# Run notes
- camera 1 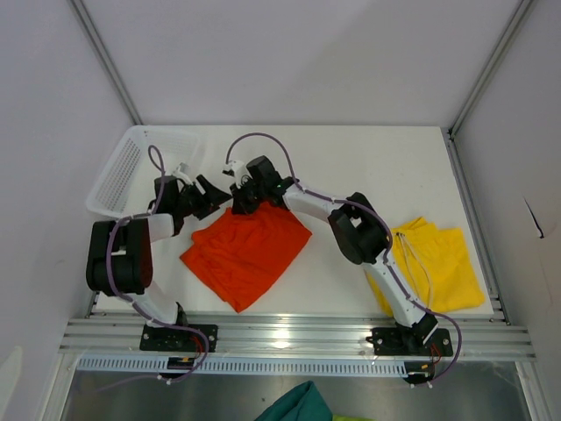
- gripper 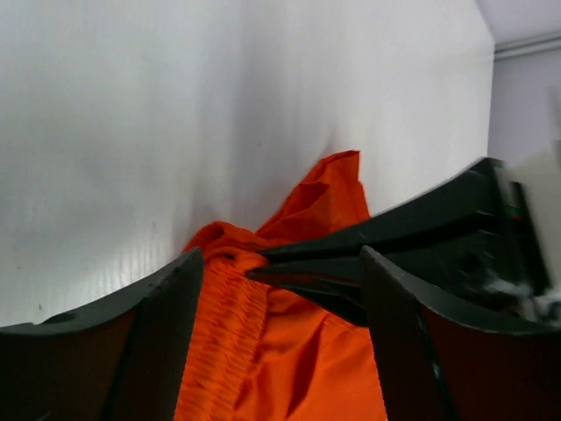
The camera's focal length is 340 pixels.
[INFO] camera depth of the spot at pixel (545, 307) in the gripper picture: 125 mm
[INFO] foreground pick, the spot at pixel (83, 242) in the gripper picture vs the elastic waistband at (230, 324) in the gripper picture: The spot at pixel (83, 242) in the gripper picture
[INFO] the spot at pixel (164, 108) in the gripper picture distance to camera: 166 mm
